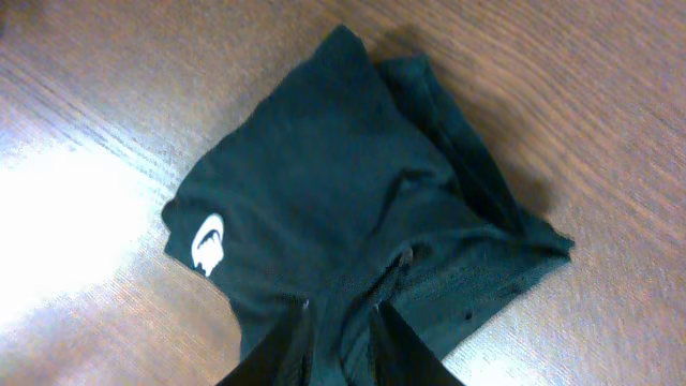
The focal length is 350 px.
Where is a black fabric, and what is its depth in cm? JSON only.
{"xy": [351, 183], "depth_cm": 16.6}
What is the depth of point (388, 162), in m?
0.157
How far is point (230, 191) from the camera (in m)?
0.183
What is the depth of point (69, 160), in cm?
25.3
